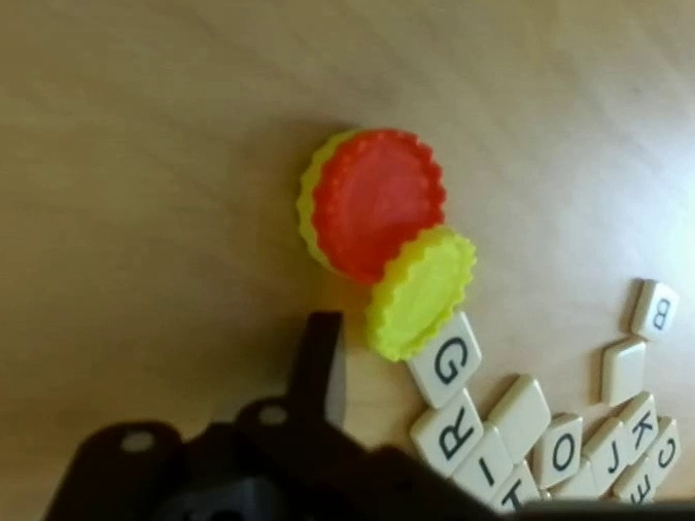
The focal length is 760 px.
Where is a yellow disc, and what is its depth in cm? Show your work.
Pixel: (429, 272)
Endpoints: (377, 352), (458, 233)
Apparent size = sqrt((458 - 377)^2 + (352 - 233)^2) = 144 px
Physical size: about 3.0 cm
Depth = focal length * physical size / apparent size = 760 * 3.0 / 144 = 15.8 cm
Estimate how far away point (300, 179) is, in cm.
14.8
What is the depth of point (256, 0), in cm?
13.6
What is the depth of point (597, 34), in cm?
20.9
